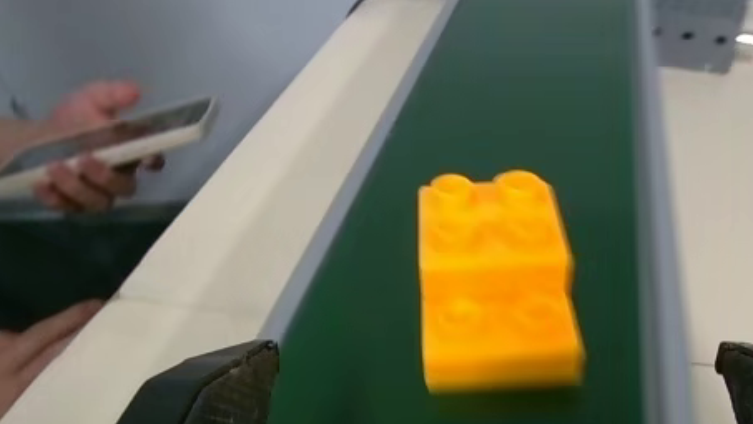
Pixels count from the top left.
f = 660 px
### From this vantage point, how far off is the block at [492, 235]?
0.140 m

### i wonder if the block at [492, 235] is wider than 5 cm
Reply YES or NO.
NO

